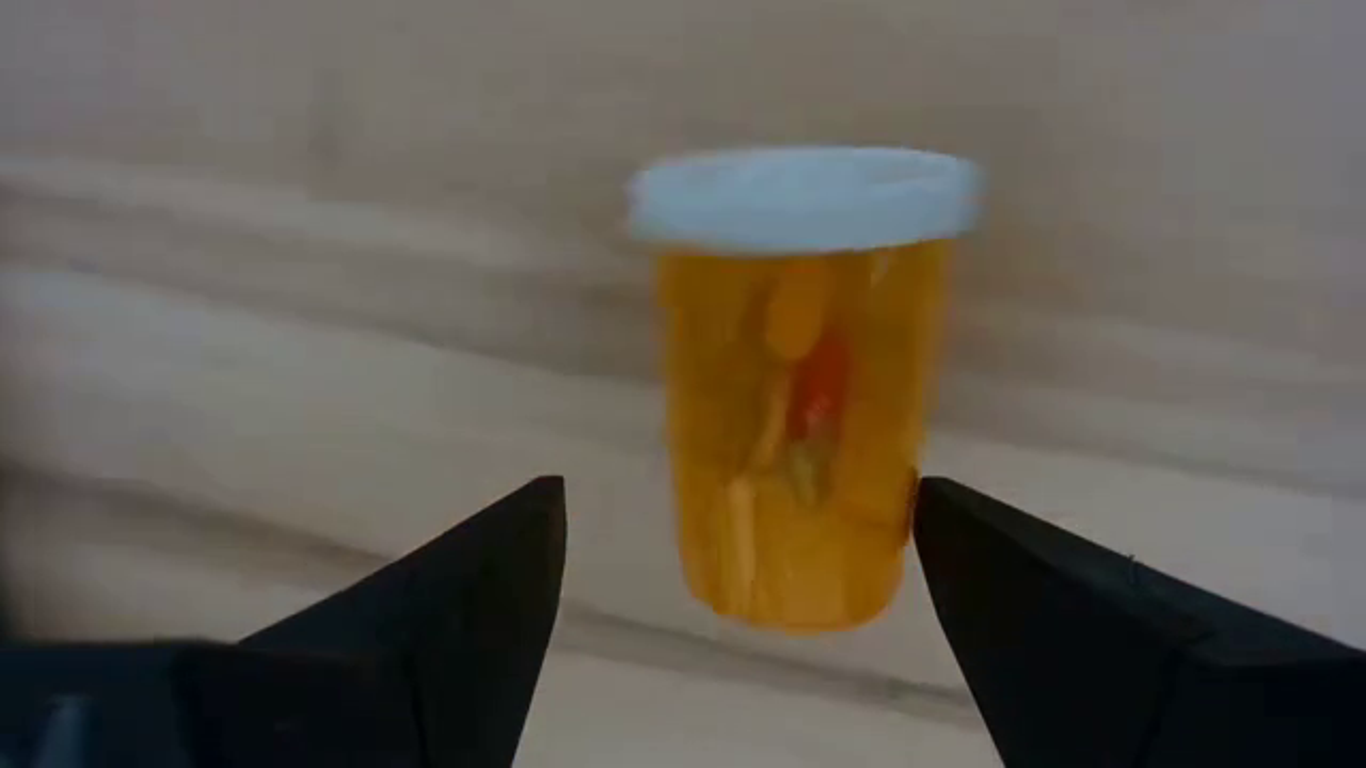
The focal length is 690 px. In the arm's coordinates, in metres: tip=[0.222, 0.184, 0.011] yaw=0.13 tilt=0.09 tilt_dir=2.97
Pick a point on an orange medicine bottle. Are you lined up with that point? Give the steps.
Orange medicine bottle: at (801, 406)
Spot straight below the gripper: (751, 499)
Error right in the picture ≈ 0.007 m
Error up in the picture ≈ 0.016 m
Picture right, in the arm's axes = (cos(yaw), sin(yaw)) = (cos(0.13), sin(0.13)) = (0.992, 0.130)
Picture up, in the arm's axes = (-sin(yaw), cos(yaw)) = (-0.130, 0.992)
Move = error right · picture right + error up · picture up = 0.007 · (0.992, 0.130) + 0.016 · (-0.130, 0.992) = (0.005, 0.017) m
New position = tip + move = (0.222, 0.184) + (0.005, 0.017) = (0.227, 0.201) m
Distance to move = √(0.005² + 0.017²) = 0.018 m
Lined up (within 0.02 m)? 0.018 < 0.02, so yes
